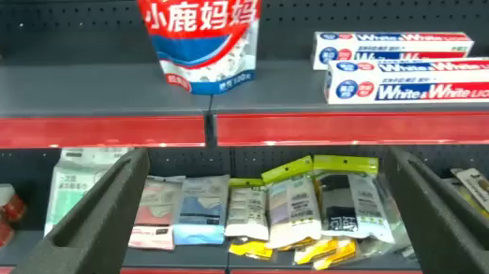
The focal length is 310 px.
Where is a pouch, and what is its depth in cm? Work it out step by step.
Position in the image: (200, 42)
Opposite edges: (154, 47), (256, 47)
Apparent span = 256 − 154 = 102 px
True span ≈ 13.4 cm
Depth = focal length × true span / apparent span = 310 × 13.4 / 102 = 40.7 cm
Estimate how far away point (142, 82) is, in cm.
45.9
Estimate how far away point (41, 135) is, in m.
0.417
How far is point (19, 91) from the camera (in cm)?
45.9
